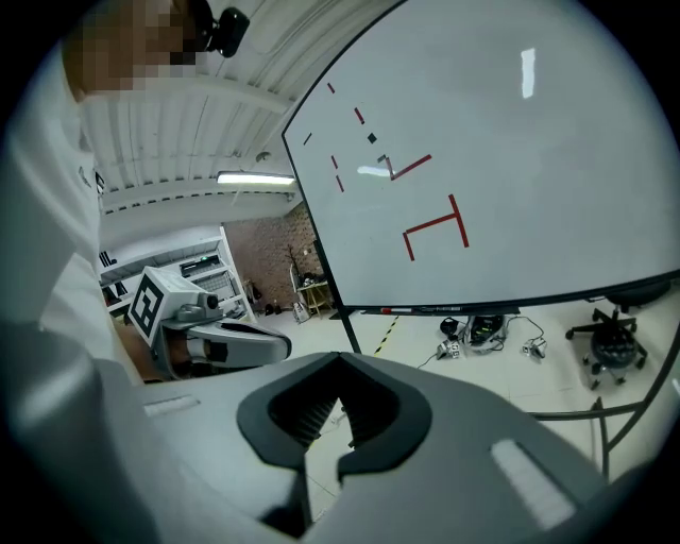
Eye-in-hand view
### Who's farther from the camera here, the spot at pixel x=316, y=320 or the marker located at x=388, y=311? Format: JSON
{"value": "spot at pixel x=316, y=320"}

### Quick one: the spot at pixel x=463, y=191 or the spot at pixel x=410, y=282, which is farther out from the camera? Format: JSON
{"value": "spot at pixel x=410, y=282"}

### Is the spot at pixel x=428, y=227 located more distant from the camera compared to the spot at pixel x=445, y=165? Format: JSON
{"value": true}

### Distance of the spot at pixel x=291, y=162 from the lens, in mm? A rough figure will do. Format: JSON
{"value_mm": 648}

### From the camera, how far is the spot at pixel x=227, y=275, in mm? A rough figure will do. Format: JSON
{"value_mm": 2151}

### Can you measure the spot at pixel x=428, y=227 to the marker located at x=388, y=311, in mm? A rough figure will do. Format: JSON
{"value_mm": 287}

